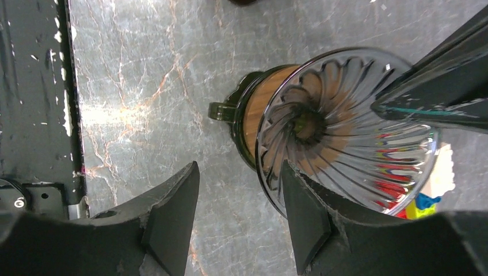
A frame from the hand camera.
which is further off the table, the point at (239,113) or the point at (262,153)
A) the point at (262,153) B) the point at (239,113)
A
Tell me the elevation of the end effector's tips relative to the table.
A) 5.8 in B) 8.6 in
A
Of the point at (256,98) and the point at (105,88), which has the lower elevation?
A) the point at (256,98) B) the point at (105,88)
B
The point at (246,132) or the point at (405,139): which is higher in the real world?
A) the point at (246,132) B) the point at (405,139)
B
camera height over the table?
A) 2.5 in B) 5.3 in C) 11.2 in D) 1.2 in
C
